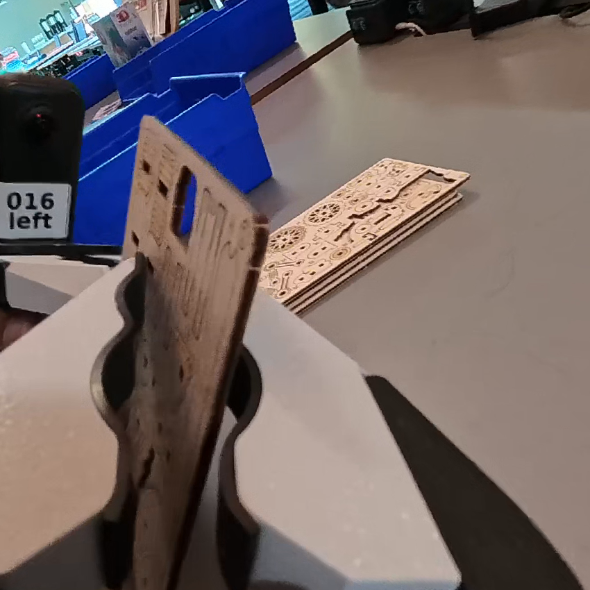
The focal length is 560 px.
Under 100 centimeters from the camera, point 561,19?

yes

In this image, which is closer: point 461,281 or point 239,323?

point 239,323

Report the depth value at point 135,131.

66.2 centimeters

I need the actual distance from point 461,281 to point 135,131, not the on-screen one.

47.6 centimeters

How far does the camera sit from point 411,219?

38.9 centimeters

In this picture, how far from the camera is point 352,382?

9.7 centimeters

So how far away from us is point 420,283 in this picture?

34.5 centimeters

